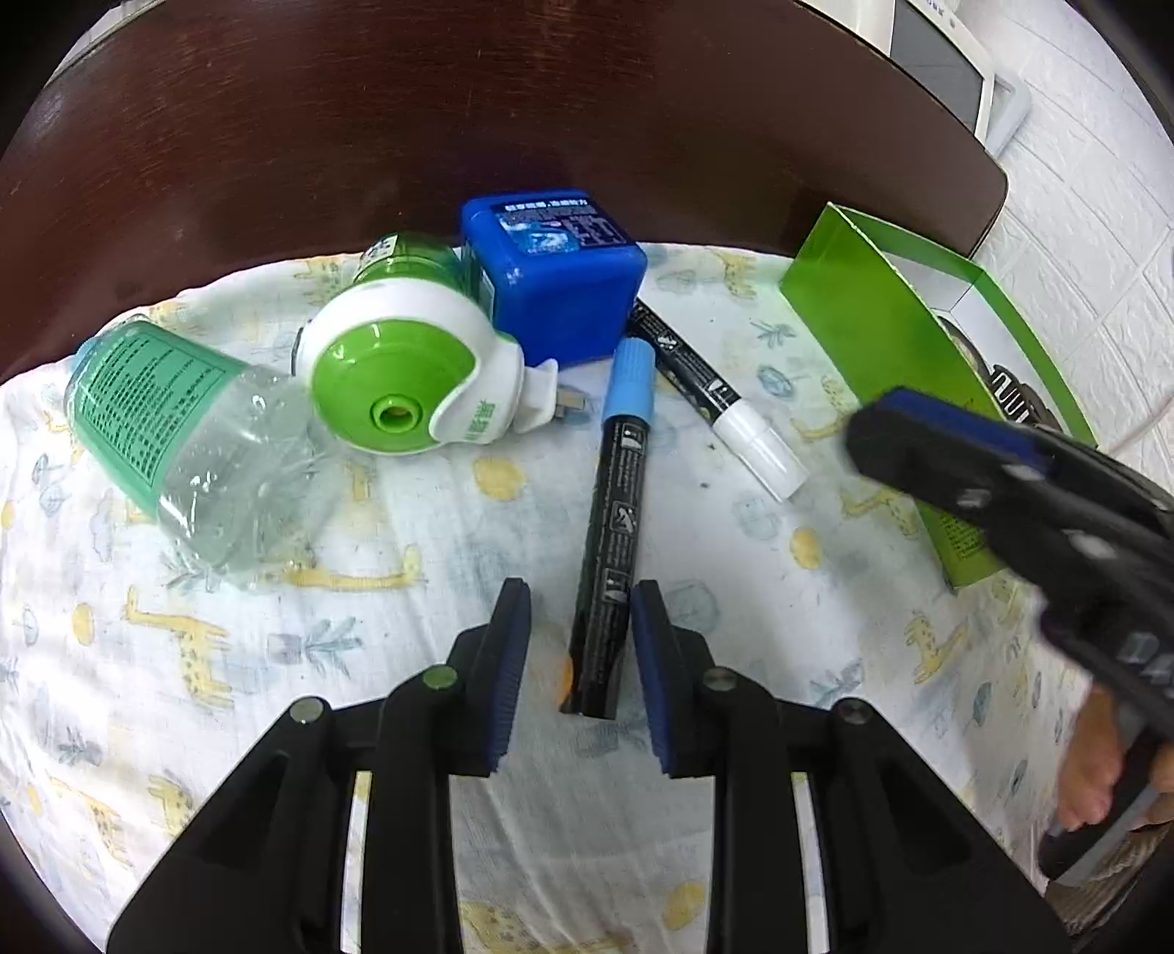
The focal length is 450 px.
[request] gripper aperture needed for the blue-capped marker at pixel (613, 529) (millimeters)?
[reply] 16 mm
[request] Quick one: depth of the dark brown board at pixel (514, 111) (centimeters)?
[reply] 12.4 cm
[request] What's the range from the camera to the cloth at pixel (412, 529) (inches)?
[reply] 5.3 in
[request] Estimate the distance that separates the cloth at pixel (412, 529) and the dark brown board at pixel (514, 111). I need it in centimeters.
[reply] 15.7 cm
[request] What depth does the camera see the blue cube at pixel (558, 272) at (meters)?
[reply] 0.129 m
